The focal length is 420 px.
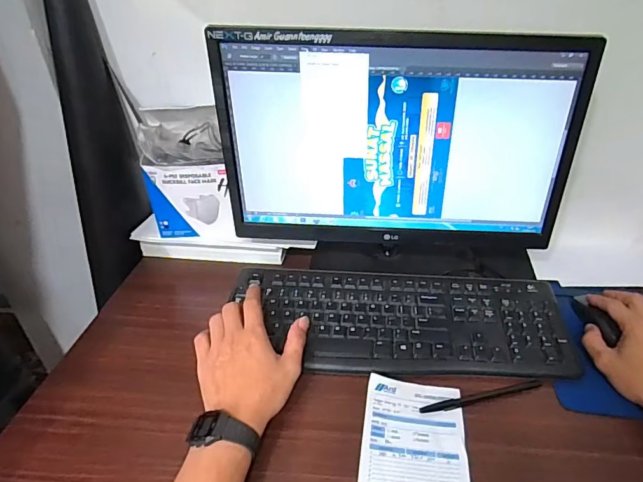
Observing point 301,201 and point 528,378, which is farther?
point 301,201

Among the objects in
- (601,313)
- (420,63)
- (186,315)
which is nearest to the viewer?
(420,63)

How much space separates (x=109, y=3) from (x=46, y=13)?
0.073 metres

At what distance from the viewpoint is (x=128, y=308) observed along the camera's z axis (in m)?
0.603

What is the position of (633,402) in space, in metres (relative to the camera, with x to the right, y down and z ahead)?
(0.344, 0.178, 0.433)

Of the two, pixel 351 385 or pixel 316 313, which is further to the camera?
pixel 316 313

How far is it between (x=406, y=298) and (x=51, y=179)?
0.544 metres

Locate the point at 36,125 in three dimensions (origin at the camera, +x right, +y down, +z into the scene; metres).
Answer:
(-0.393, -0.163, 0.623)

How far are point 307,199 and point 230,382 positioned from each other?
247 millimetres

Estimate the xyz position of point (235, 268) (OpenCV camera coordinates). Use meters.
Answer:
(-0.125, 0.040, 0.648)

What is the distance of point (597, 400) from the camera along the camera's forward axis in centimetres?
44.3

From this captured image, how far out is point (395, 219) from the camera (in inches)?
22.09

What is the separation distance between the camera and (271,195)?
57.3cm

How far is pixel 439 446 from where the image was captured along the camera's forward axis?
420mm

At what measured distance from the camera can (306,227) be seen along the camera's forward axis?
23.65 inches

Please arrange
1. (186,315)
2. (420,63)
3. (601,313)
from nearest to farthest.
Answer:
1. (420,63)
2. (601,313)
3. (186,315)

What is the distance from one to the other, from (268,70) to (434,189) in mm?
249

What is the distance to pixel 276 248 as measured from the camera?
645 mm

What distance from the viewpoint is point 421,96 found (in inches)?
18.57

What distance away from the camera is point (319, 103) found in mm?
496

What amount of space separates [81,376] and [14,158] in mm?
374

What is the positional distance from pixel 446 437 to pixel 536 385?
130 mm

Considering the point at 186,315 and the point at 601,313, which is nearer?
the point at 601,313
